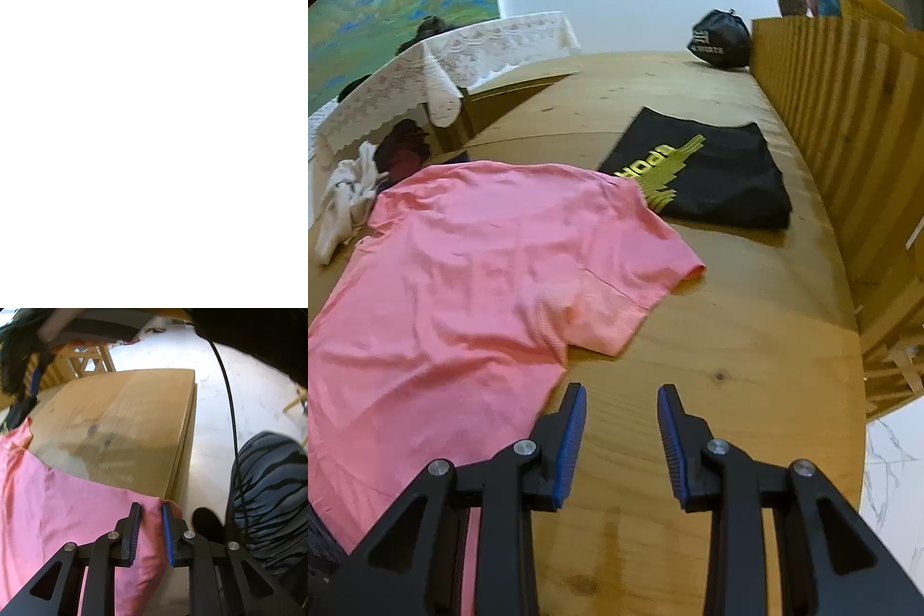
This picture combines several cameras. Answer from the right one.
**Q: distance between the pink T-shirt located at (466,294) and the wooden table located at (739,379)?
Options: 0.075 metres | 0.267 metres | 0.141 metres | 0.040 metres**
0.267 metres

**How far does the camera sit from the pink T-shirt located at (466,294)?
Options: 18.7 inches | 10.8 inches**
10.8 inches

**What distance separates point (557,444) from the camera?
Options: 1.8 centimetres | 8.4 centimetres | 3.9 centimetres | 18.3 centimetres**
8.4 centimetres

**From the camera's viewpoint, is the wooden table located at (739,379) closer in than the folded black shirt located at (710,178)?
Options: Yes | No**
Yes

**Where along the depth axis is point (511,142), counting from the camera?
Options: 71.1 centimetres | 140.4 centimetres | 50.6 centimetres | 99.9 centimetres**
50.6 centimetres

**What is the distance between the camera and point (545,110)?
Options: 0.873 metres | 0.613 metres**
0.613 metres

